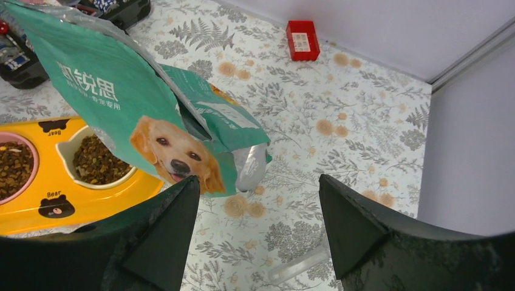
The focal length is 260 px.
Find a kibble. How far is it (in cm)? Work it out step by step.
Pixel: (101, 169)
Edges: (78, 149), (115, 181)
Apparent size = sqrt((115 - 78)**2 + (181 - 149)**2) = 49 px
Real size ~ 9.1 cm
Depth = focal length * real size / apparent size = 260 * 9.1 / 49 = 48.3 cm
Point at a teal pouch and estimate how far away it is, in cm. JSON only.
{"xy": [167, 121], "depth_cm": 24.0}
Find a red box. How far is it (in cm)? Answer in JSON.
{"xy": [301, 33], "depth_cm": 67.3}
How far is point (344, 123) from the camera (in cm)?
60.7
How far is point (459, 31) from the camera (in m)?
0.56
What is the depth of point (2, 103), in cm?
51.5
